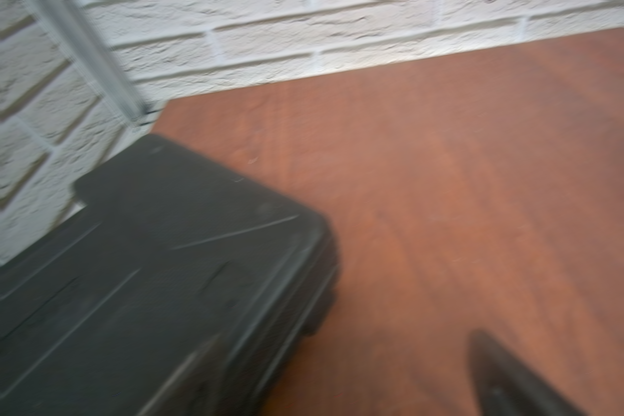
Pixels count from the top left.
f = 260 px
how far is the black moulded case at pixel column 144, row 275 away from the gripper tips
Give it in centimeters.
11.2 cm, roughly.
